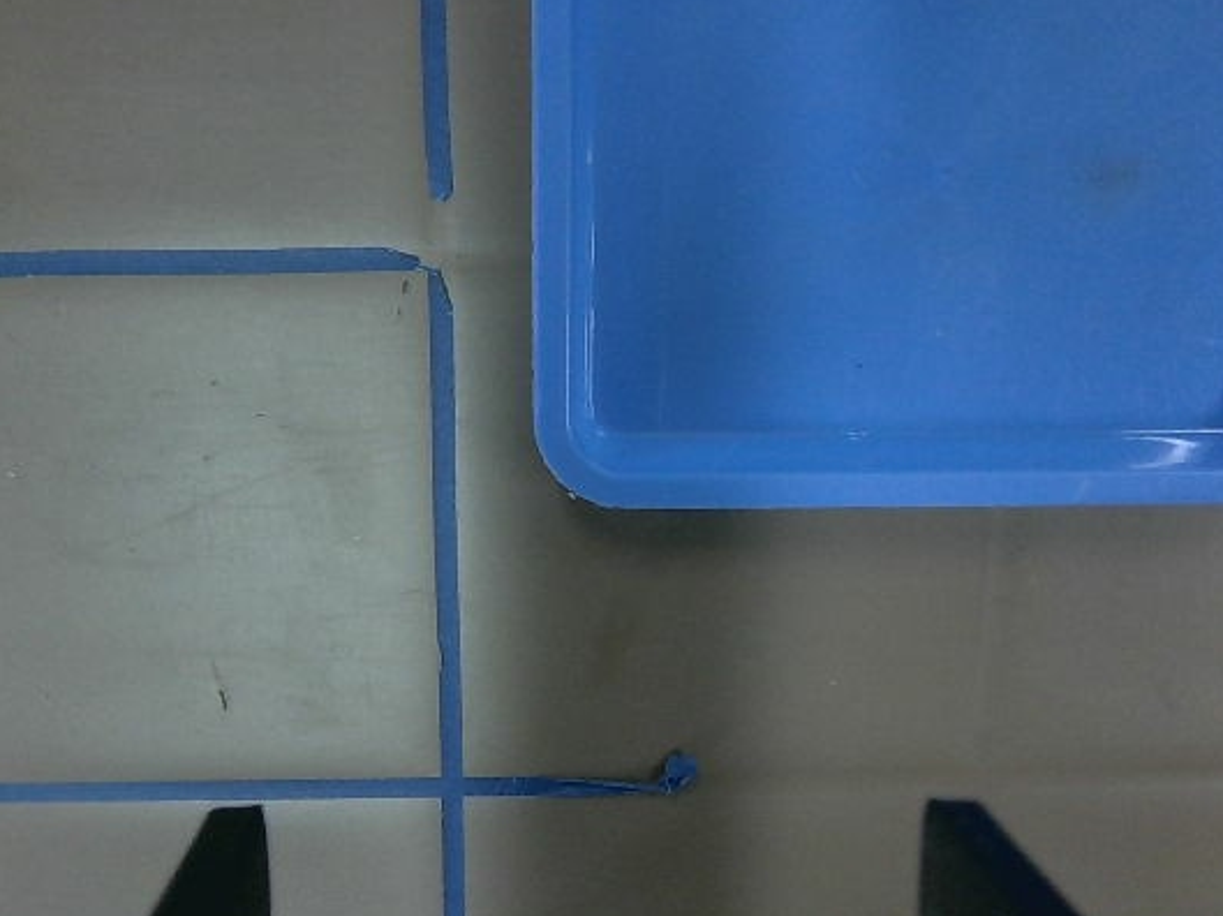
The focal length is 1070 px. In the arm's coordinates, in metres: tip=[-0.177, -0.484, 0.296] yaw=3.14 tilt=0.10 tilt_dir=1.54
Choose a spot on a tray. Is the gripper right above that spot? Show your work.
Tray: pixel (881, 172)
Going straight down, the gripper lands at: (550, 435)
Offset right in the picture ~ 0.136 m
Offset up in the picture ~ 0.100 m
Picture right, in the arm's axes = (cos(yaw), sin(yaw)) = (cos(3.14), sin(3.14)) = (-1.000, 0.002)
Picture up, in the arm's axes = (-sin(yaw), cos(yaw)) = (-0.002, -1.000)
Move = offset right * picture right + offset up * picture up = 0.136 * (-1.000, 0.002) + 0.100 * (-0.002, -1.000) = (-0.136, -0.100) m
New position = tip + move = (-0.177, -0.484) + (-0.136, -0.100) = (-0.313, -0.584) m
Length of the move = sqrt((-0.136)**2 + (-0.100)**2) = 0.169 m
Lined up (within 0.02 m)? 0.169 >= 0.02, so no
